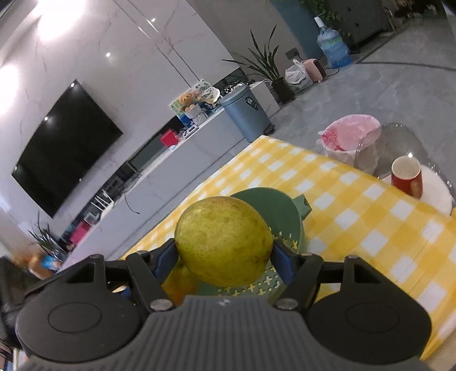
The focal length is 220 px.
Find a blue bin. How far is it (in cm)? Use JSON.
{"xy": [244, 114], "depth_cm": 145.3}
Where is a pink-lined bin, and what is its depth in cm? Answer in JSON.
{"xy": [347, 137], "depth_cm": 68.1}
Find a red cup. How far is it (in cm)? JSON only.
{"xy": [406, 177], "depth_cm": 34.6}
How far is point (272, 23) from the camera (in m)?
1.620
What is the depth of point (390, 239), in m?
0.186
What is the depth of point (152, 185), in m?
1.684
